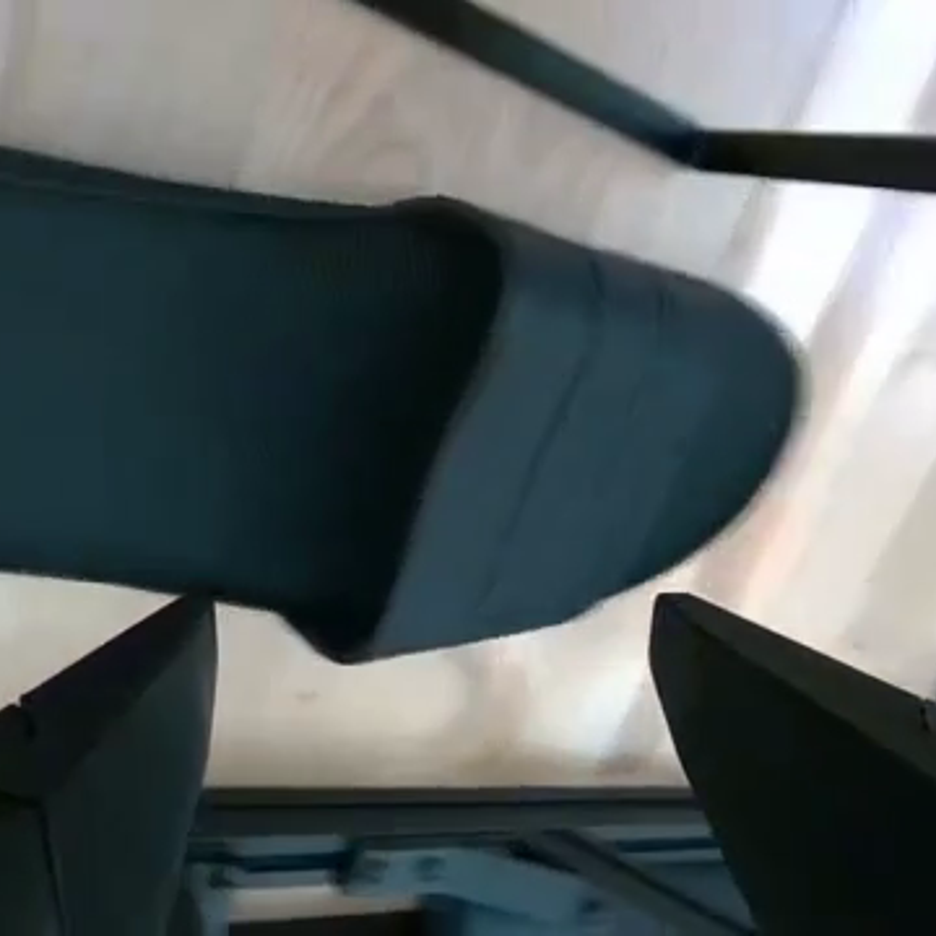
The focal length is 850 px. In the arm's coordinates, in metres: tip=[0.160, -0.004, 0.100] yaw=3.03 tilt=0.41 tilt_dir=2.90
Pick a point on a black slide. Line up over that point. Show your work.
Black slide: pixel (396, 419)
Spot straight below the gripper: (235, 409)
Gap right in the image ≈ 0.037 m
Gap up in the image ≈ -0.006 m
Image right, in the arm's axes = (cos(yaw), sin(yaw)) = (cos(3.03), sin(3.03)) = (-0.994, 0.111)
Image up, in the arm's axes = (-sin(yaw), cos(yaw)) = (-0.111, -0.994)
Move = gap right · image right + gap up · image up = 0.037 · (-0.994, 0.111) + (-0.006) · (-0.111, -0.994) = (-0.036, 0.010) m
Target = tip + move = (0.160, -0.004) + (-0.036, 0.010) = (0.124, 0.006) m
Distance to move = √((-0.036)² + 0.010²) = 0.037 m
Lined up to begin with (within 0.02 m)? 0.037 ≥ 0.02, so no
